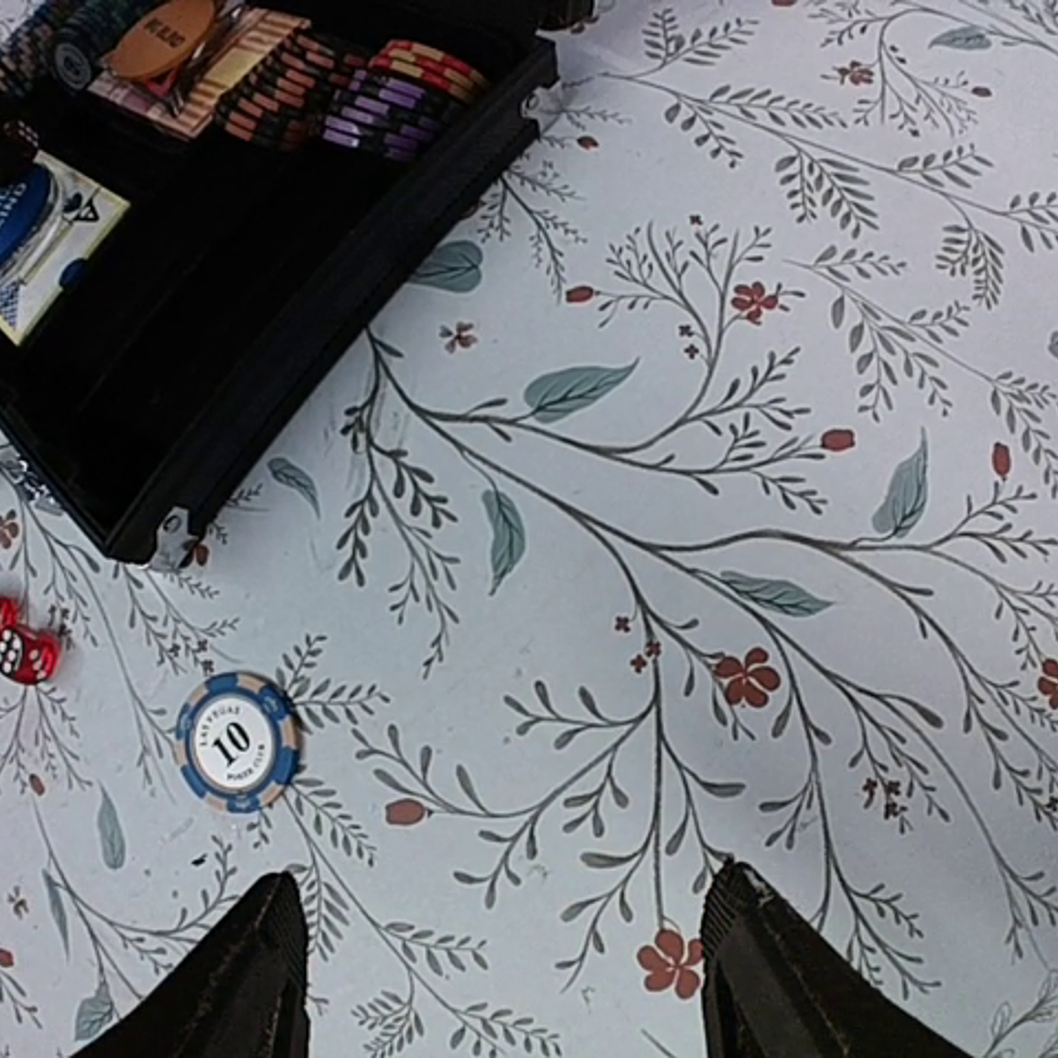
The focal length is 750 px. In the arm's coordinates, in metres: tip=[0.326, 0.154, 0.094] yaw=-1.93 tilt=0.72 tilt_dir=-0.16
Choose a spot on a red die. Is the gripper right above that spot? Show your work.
Red die: pixel (23, 655)
Going straight down, the gripper lands at: (567, 825)
Error right in the picture: about -0.168 m
Error up in the picture: about 0.043 m
Picture right, in the arm's axes = (cos(yaw), sin(yaw)) = (cos(-1.93), sin(-1.93)) = (-0.352, -0.936)
Picture up, in the arm's axes = (-sin(yaw), cos(yaw)) = (0.936, -0.352)
Move = error right * picture right + error up * picture up = -0.168 * (-0.352, -0.936) + 0.043 * (0.936, -0.352) = (0.099, 0.142) m
New position = tip + move = (0.326, 0.154) + (0.099, 0.142) = (0.425, 0.296) m
Distance to move = sqrt(0.099^2 + 0.142^2) = 0.173 m
Lined up (within 0.02 m)? 0.173 >= 0.02, so no
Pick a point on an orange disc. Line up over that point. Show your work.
Orange disc: pixel (162, 42)
Going straight down, the gripper lands at: (567, 825)
Error right in the picture: about -0.136 m
Error up in the picture: about 0.271 m
Picture right, in the arm's axes = (cos(yaw), sin(yaw)) = (cos(-1.93), sin(-1.93)) = (-0.352, -0.936)
Picture up, in the arm's axes = (-sin(yaw), cos(yaw)) = (0.936, -0.352)
Move = error right * picture right + error up * picture up = -0.136 * (-0.352, -0.936) + 0.271 * (0.936, -0.352) = (0.302, 0.032) m
New position = tip + move = (0.326, 0.154) + (0.302, 0.032) = (0.628, 0.186) m
Distance to move = sqrt(0.302^2 + 0.032^2) = 0.304 m
Lined up before the move (within 0.02 m)? 0.304 >= 0.02, so no
